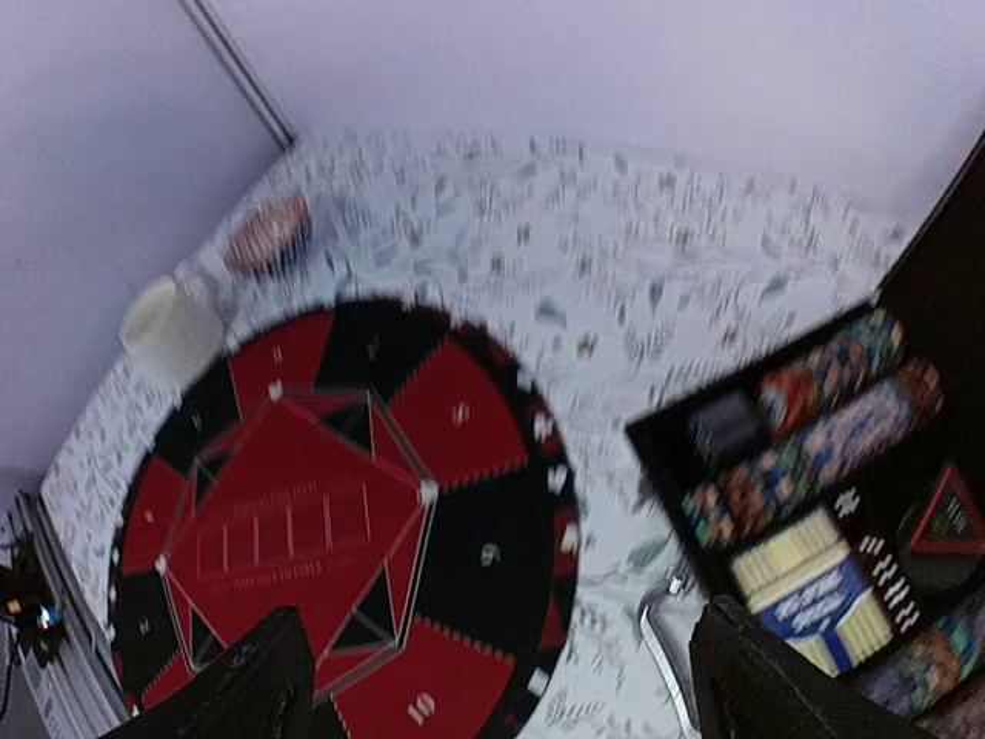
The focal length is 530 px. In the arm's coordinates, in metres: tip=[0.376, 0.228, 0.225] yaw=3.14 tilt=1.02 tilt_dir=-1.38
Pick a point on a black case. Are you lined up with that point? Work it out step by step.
Black case: pixel (931, 291)
Spot straight below the gripper: (615, 643)
Error right in the image ~ 0.242 m
Error up in the image ~ 0.164 m
Image right, in the arm's axes = (cos(yaw), sin(yaw)) = (cos(3.14), sin(3.14)) = (-1.000, 0.002)
Image up, in the arm's axes = (-sin(yaw), cos(yaw)) = (-0.002, -1.000)
Move = error right * image right + error up * image up = 0.242 * (-1.000, 0.002) + 0.164 * (-0.002, -1.000) = (-0.242, -0.164) m
Target = tip + move = (0.376, 0.228) + (-0.242, -0.164) = (0.134, 0.064) m
Distance to move = sqrt((-0.242)**2 + (-0.164)**2) = 0.292 m
Lined up (within 0.02 m)? 0.292 >= 0.02, so no
